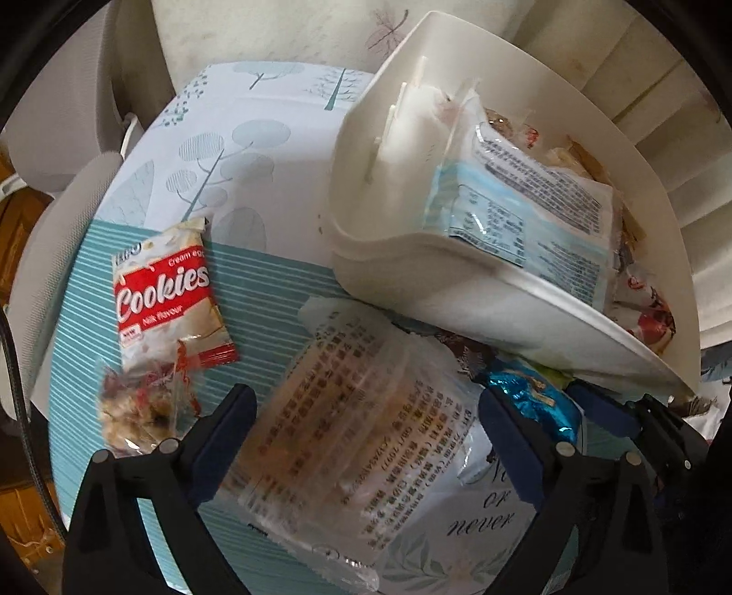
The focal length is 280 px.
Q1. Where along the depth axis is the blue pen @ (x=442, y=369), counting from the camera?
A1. No blue pen in view.

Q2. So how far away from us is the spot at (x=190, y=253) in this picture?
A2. About 12.1 centimetres.

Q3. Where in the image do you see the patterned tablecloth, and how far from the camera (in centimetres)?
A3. (x=151, y=183), 13.0 centimetres

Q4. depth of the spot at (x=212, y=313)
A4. About 12.0 centimetres.

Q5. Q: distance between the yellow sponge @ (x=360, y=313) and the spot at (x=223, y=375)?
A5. No yellow sponge visible.

